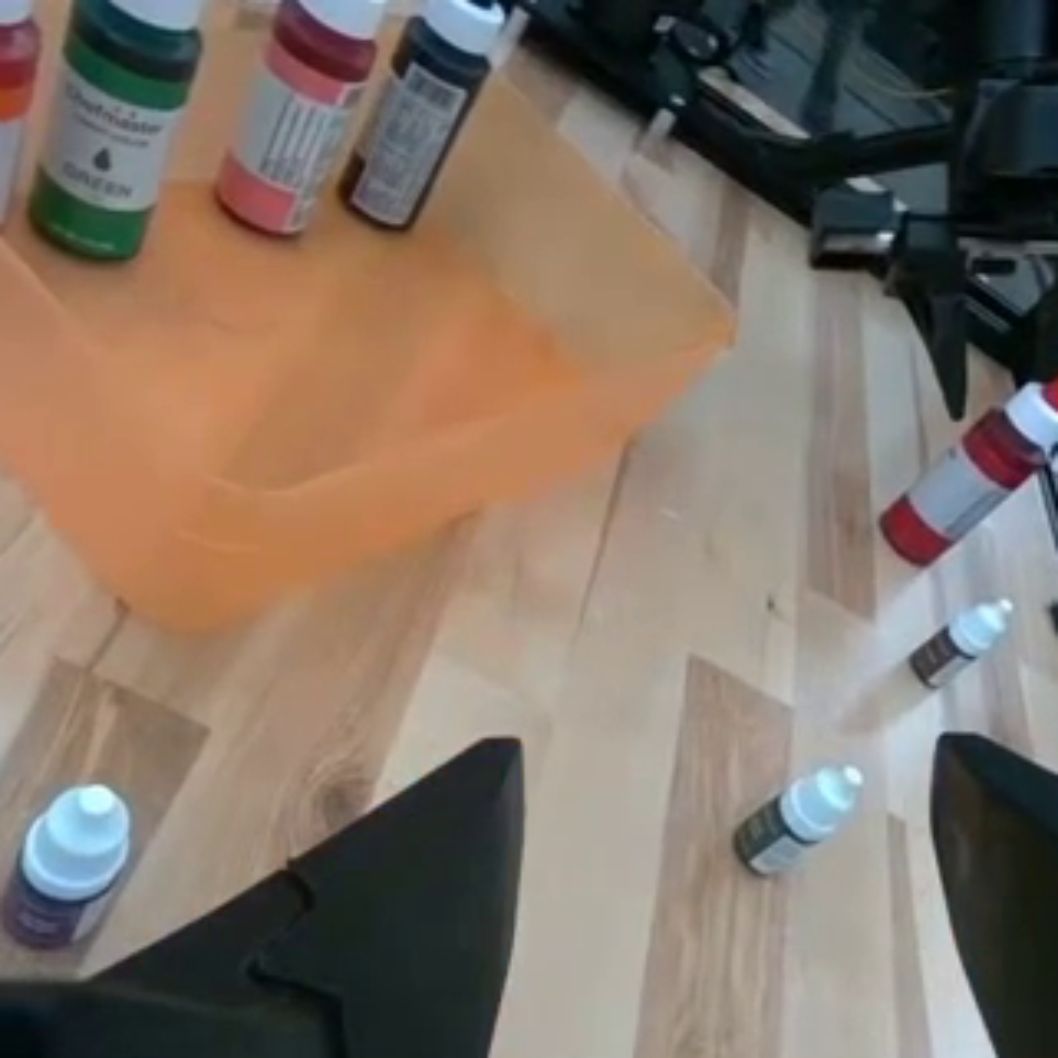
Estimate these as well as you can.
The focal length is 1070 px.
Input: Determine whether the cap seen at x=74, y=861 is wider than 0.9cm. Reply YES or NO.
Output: YES
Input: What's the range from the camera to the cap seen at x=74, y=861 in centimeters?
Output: 19.9cm
